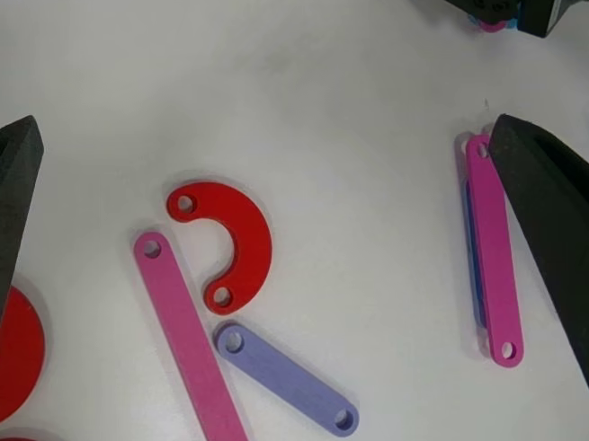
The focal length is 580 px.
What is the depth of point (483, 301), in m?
0.32
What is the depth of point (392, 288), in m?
0.32
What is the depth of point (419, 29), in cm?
34.8
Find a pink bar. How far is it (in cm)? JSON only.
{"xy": [192, 351], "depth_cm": 28.5}
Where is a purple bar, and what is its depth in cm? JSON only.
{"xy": [284, 380], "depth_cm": 29.5}
